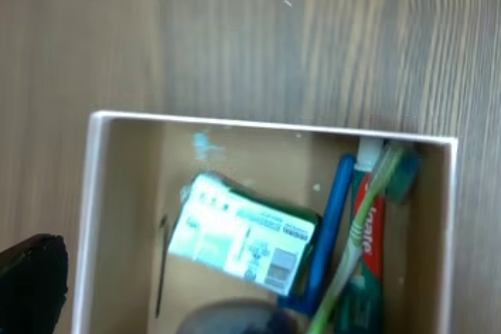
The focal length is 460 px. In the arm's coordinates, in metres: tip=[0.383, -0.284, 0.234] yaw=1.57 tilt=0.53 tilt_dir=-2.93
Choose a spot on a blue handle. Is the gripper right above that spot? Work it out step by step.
Blue handle: at (302, 303)
Spot straight below the gripper: (320, 167)
Error right in the image ≈ -0.012 m
Error up in the image ≈ -0.091 m
Image right, in the arm's axes = (cos(yaw), sin(yaw)) = (cos(1.57), sin(1.57)) = (0.001, 1.000)
Image up, in the arm's axes = (-sin(yaw), cos(yaw)) = (-1.000, 0.001)
Move = error right × image right + error up × image up = -0.012 × (0.001, 1.000) + (-0.091) × (-1.000, 0.001) = (0.091, -0.012) m
Goal = tip + move = (0.383, -0.284) + (0.091, -0.012) = (0.474, -0.296) m
Distance to move = √(0.091² + (-0.012)²) = 0.092 m
Lined up (within 0.02 m)? 0.092 ≥ 0.02, so no
